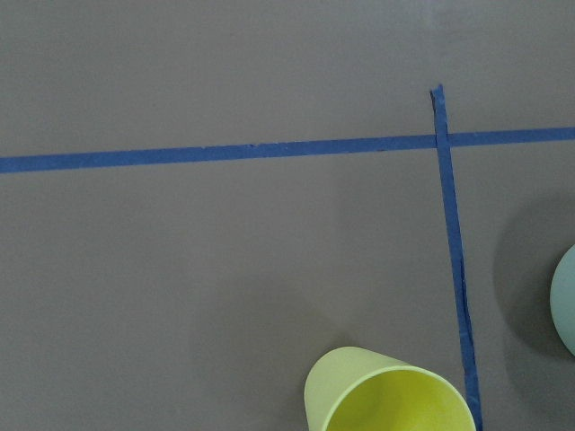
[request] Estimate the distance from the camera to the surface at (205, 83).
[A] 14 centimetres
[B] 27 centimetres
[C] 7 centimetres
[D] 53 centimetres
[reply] B
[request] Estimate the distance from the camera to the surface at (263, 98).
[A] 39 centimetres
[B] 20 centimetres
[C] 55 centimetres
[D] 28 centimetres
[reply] D
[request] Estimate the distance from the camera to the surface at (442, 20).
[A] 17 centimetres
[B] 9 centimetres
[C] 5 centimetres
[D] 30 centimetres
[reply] D
